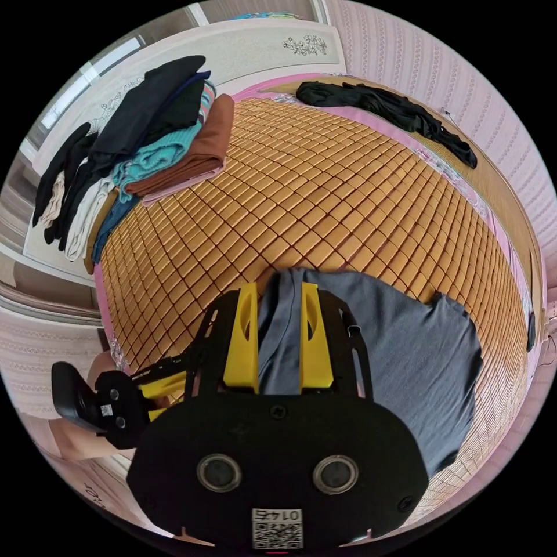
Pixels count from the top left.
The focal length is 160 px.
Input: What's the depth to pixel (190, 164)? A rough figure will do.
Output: The depth is 230 millimetres.
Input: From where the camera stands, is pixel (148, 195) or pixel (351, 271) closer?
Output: Pretty sure it's pixel (351, 271).
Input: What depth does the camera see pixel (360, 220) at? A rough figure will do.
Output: About 210 millimetres.
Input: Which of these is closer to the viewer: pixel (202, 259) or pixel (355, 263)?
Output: The closer one is pixel (355, 263).
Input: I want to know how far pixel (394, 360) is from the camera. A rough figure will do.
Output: Roughly 159 millimetres.
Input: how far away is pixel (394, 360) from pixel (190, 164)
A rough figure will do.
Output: It's about 451 millimetres.
